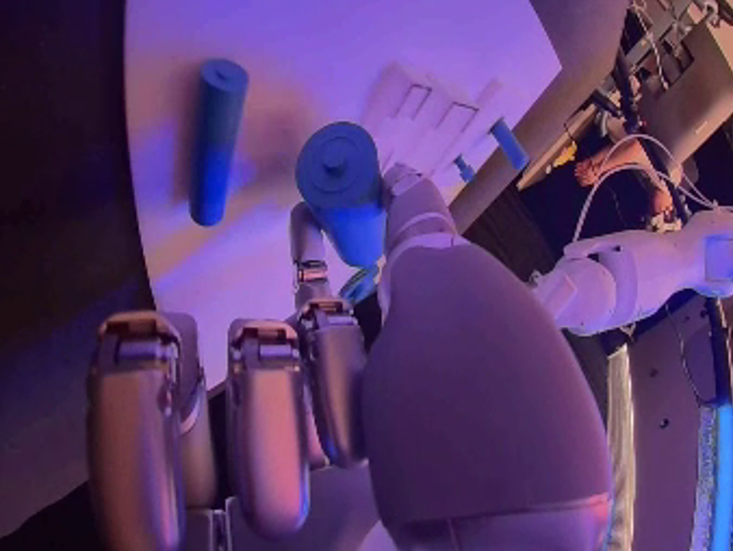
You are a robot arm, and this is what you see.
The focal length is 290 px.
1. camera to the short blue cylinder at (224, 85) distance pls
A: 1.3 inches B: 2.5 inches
B: 2.5 inches
